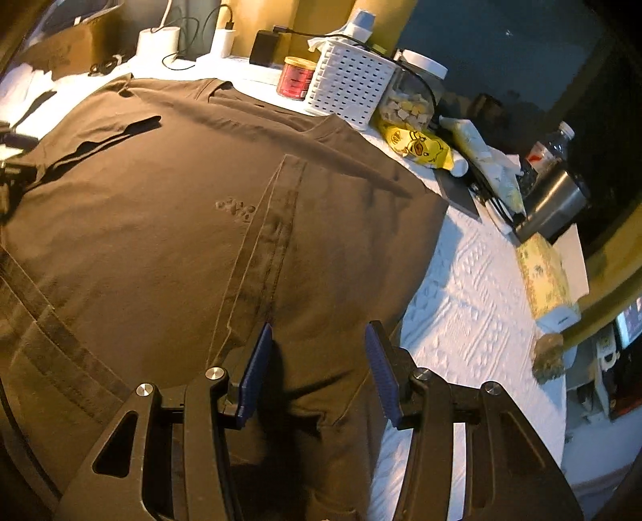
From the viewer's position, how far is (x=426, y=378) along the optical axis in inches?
2.81

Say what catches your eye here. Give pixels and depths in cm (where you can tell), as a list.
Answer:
- shirt [152, 224]: 13.3 cm
- snack jar [413, 92]: 25.0 cm
- steel tumbler [557, 204]
- yellow packet [417, 146]: 28.0 cm
- tissue box [545, 276]

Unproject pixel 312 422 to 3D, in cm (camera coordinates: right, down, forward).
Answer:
(-0.3, 7.9, 10.3)

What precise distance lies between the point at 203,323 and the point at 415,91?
341 mm

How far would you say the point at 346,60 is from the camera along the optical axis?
0.231 metres

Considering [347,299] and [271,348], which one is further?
[347,299]

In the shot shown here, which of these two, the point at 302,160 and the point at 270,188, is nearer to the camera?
the point at 270,188

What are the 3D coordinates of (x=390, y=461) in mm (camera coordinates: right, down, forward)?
(41, 116, 104)

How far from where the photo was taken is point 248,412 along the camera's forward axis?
0.067 meters

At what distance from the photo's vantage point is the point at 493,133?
456mm

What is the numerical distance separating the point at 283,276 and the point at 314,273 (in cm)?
1.9

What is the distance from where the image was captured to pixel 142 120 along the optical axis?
17.4 centimetres

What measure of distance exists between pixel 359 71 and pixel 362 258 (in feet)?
0.815

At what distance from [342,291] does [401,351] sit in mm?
62

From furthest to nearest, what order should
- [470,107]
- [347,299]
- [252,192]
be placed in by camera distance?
[470,107]
[252,192]
[347,299]

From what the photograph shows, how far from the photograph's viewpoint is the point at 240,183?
0.576 feet

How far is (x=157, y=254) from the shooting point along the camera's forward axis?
12.5 cm

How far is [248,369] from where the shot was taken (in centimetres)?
7.8
